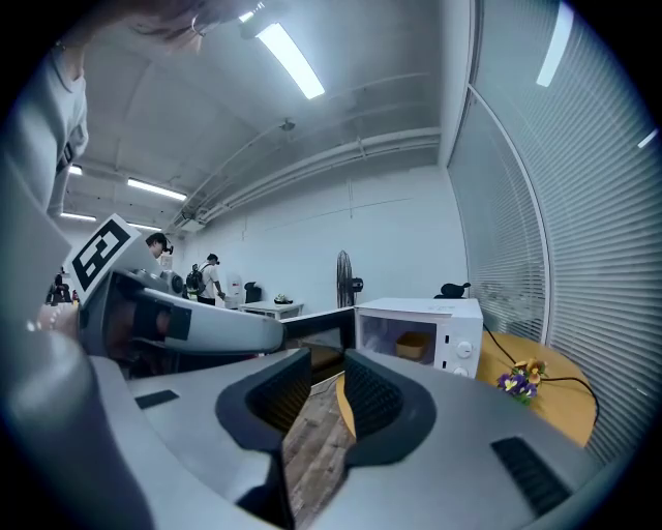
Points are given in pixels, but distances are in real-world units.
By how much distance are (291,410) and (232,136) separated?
3.263m

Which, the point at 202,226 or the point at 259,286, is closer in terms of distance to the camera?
the point at 259,286

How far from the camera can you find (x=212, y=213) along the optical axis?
306.2cm

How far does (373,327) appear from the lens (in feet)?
2.274

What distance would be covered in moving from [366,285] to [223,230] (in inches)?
147.12

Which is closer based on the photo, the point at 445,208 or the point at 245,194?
the point at 445,208

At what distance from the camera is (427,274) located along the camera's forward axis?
1699 millimetres

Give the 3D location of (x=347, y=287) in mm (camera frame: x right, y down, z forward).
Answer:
(171, 202, 1670)

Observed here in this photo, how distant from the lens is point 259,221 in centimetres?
296.7

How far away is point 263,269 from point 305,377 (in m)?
3.004

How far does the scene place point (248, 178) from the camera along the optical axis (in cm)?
277.3

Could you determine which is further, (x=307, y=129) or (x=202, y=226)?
(x=202, y=226)

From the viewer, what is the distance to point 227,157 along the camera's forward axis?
7.300 ft

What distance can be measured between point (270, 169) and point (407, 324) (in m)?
3.230

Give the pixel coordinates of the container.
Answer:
[413,345]

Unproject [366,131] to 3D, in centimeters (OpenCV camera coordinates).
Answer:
(53.4, -205.5, 187.5)

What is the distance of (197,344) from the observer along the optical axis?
6.7 cm

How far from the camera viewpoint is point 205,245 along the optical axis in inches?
151.47
